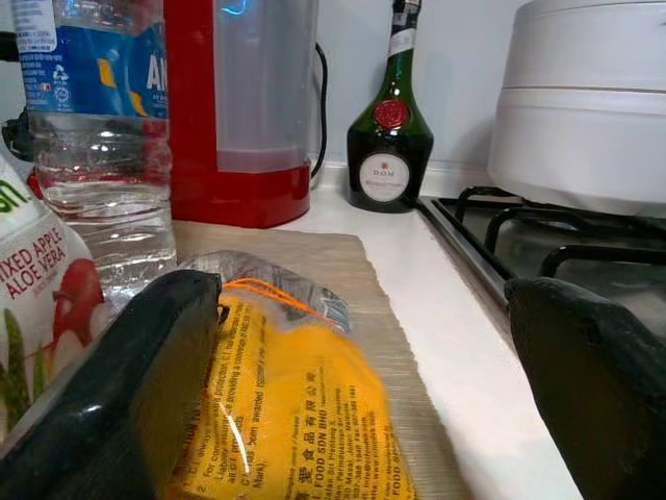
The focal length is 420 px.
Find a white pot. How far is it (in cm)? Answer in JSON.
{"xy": [586, 150], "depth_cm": 33.8}
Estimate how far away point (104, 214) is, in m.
0.198
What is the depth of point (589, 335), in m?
0.069
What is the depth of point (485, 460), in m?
0.152
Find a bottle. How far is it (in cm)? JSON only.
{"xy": [389, 140], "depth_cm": 46.9}
